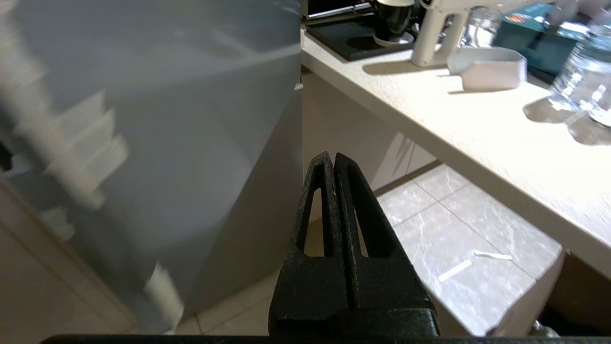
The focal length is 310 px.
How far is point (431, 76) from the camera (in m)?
0.69
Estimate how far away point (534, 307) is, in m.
0.84
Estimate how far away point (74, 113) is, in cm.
53.7
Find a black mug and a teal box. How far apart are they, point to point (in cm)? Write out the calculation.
Black mug: at (389, 34), depth ≈ 79.0 cm
Teal box: at (521, 27), depth ≈ 68.5 cm
Gap in the image plane ≈ 27.1 cm
Depth gap = 79.0 - 68.5 = 10.5 cm
Distance = sqrt(gap in the image plane^2 + depth gap^2) = sqrt(27.1^2 + 10.5^2) = 29.1 cm
